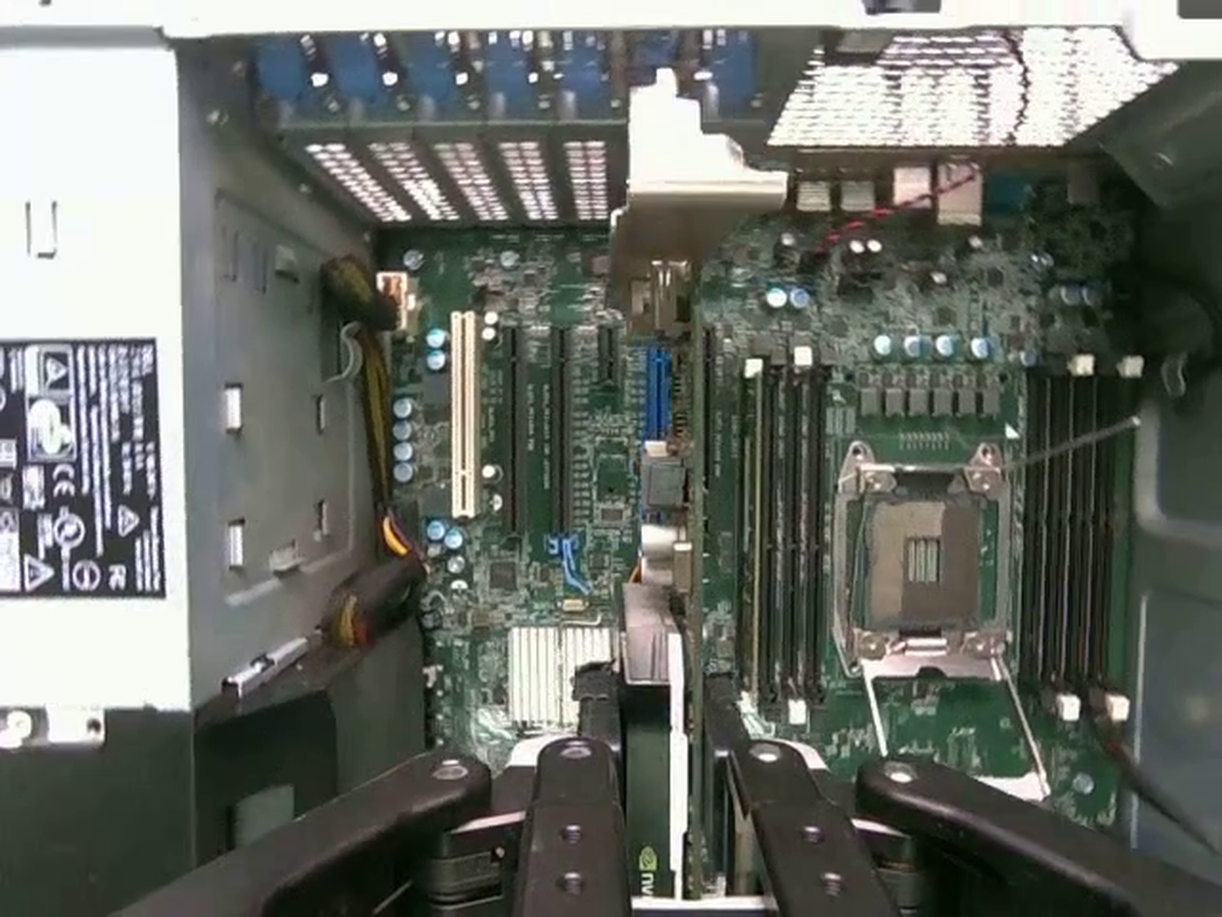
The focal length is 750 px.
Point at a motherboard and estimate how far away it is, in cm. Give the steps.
Pixel: (881, 421)
Edge pixels: (395, 467), (1129, 504)
Span in the image = √((1129 - 395)² + (504 - 467)²) = 735 px
Real span ≈ 31.8 cm
Depth = focal length × real span / span in the image = 750 × 31.8 / 735 = 32.4 cm
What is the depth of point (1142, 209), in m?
0.315
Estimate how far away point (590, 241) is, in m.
0.324
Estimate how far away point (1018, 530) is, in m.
0.325
